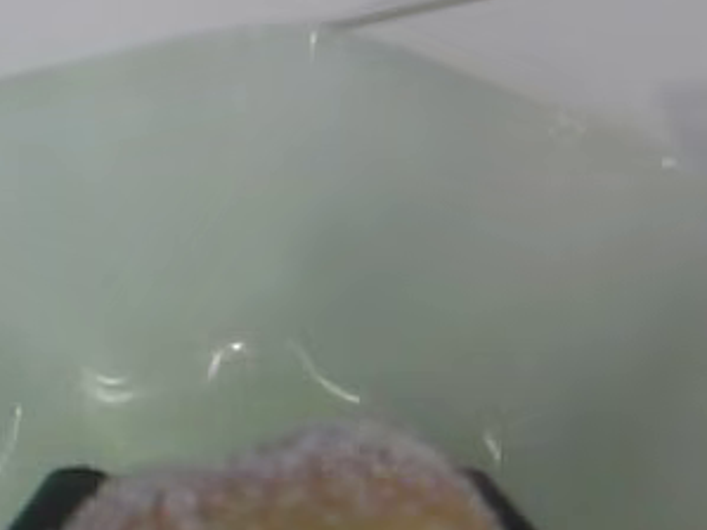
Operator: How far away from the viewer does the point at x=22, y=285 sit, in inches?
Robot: It's about 8.6in away.
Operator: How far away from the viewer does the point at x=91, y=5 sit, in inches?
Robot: It's about 10.9in away.
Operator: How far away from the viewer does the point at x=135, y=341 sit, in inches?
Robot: It's about 9.0in away.
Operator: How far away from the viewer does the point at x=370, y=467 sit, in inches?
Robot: It's about 3.4in away.
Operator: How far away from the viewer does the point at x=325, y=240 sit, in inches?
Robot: It's about 8.9in away.
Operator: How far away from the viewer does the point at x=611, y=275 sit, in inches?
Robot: It's about 8.5in away.
